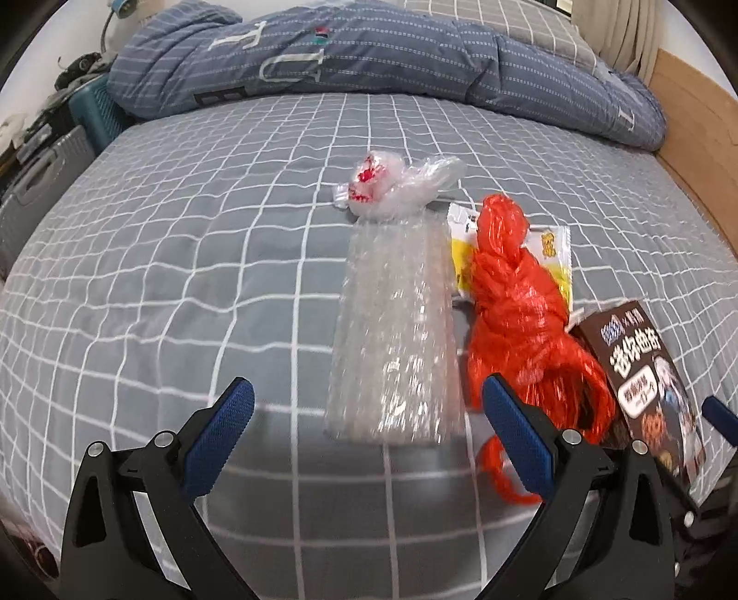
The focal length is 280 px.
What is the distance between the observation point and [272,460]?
0.125 meters

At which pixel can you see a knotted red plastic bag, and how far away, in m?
(521,323), 0.130 m

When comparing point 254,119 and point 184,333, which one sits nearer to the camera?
point 184,333

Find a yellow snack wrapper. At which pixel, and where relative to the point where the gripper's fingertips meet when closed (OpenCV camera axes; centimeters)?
[554,254], offset (15.1, -7.4, 5.9)

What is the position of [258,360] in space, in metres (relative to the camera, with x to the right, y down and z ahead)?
(-0.063, 0.033, 0.156)

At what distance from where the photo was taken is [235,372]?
150 millimetres

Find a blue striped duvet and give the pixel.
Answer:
(369,51)

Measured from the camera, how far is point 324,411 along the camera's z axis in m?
0.145

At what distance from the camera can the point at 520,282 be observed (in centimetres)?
13.7

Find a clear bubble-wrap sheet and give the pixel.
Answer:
(397, 337)

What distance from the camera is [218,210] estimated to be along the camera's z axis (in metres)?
0.248

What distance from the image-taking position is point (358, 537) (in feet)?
0.354

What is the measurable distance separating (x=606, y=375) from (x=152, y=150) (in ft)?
2.372

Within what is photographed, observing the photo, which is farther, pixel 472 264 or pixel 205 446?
pixel 472 264

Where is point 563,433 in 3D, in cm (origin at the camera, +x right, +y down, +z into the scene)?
(6.0, 4.0, 6.5)

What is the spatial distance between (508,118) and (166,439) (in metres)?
0.757

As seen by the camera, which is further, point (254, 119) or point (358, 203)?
point (254, 119)

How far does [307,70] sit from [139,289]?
576 millimetres

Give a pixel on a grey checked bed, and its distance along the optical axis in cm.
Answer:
(185, 259), 20.7 cm

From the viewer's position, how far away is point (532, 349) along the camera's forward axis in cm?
12.7

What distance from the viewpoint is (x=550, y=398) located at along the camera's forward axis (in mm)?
128

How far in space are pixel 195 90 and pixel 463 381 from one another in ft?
2.732
